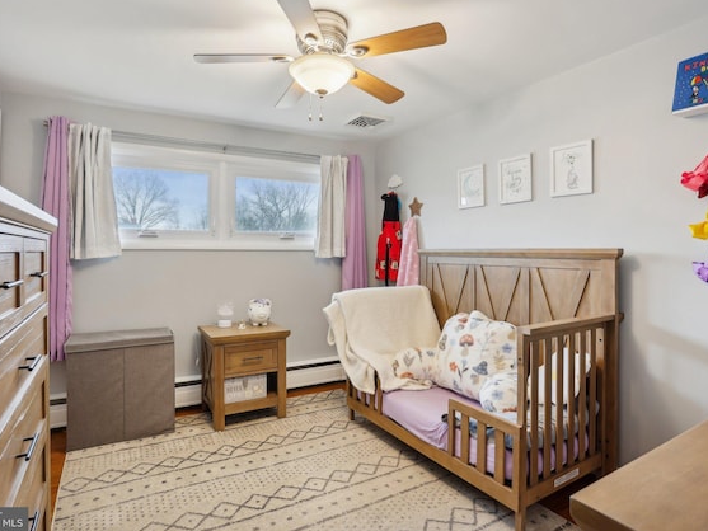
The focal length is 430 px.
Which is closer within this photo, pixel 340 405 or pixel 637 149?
pixel 637 149

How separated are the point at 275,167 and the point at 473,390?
2.43 metres

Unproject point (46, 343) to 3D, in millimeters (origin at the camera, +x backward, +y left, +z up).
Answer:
(-1493, 1094, -277)

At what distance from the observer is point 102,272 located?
9.87 ft

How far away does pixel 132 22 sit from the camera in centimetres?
194

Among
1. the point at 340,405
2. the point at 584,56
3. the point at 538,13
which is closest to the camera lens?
the point at 538,13

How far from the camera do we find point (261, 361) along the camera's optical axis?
3.03 meters

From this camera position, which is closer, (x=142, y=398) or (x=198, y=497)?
(x=198, y=497)

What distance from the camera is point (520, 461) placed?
1780 millimetres

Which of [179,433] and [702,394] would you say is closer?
[702,394]

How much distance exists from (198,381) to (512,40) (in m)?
3.10

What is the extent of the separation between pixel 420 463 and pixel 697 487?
5.81 ft

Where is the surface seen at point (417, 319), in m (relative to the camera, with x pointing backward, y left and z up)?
(-3.13, -0.47, -0.40)

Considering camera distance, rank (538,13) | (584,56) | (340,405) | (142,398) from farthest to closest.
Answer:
(340,405)
(142,398)
(584,56)
(538,13)

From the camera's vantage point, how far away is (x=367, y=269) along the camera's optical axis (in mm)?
4069

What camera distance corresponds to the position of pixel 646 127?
6.94 feet

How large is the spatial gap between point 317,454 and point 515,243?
70.9 inches

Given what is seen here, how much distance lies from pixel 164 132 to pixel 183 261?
3.23 feet

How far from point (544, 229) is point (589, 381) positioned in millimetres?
920

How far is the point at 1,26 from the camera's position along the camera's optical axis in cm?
196

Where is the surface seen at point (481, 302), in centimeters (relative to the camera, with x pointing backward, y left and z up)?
(-286, -85, -25)

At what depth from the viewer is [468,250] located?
9.66ft

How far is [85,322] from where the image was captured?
9.70 feet
